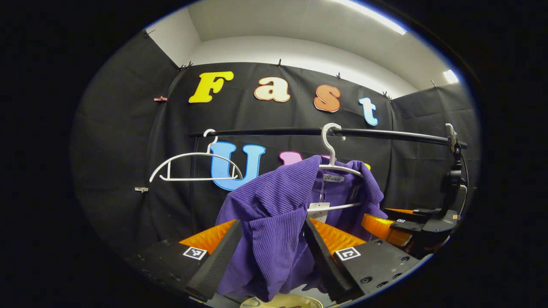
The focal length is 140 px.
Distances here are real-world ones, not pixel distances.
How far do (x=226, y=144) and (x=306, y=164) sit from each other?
62.4 cm

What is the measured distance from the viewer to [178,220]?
689 mm

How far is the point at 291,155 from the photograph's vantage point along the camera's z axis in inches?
29.12

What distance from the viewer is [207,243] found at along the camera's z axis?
0.082m

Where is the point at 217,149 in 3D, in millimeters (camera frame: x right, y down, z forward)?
(-323, -32, 745)

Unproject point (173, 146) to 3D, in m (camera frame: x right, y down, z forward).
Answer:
(-0.677, -0.061, 0.748)

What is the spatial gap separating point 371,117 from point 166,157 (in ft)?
4.756

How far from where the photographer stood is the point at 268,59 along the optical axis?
91.4 cm

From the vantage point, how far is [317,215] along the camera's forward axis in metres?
0.256

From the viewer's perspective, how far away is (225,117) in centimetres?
77.1

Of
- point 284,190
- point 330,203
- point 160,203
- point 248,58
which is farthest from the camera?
point 248,58

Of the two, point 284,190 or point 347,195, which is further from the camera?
point 347,195

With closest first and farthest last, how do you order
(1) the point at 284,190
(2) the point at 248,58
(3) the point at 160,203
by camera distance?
1. (1) the point at 284,190
2. (3) the point at 160,203
3. (2) the point at 248,58

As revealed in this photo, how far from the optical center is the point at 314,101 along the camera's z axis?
810 mm

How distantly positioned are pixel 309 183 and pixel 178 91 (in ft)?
3.865

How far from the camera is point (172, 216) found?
2.255 ft

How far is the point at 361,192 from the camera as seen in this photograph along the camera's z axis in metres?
0.254

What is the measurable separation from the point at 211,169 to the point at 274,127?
0.464 meters

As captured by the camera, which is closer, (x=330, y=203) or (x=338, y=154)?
(x=330, y=203)

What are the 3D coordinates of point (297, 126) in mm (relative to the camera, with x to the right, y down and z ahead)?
(140, -185, 787)

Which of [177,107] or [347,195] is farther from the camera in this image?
[177,107]

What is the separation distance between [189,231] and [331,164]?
1023mm

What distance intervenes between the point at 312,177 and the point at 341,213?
16.7cm
